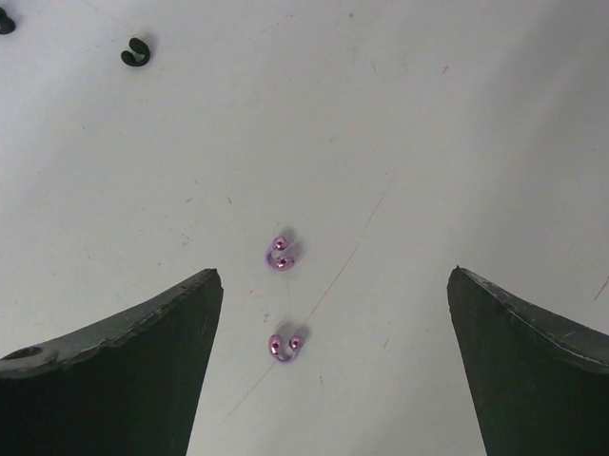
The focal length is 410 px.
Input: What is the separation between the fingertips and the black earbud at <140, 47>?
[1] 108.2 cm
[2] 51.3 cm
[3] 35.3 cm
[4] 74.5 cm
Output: 3
